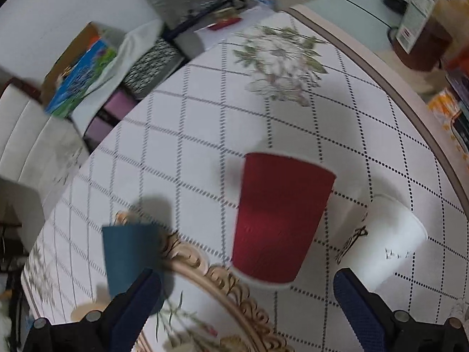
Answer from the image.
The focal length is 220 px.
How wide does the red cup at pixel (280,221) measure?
2.7 inches
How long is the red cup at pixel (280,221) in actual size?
4.2 inches
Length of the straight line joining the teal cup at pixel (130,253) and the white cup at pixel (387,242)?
9.5 inches
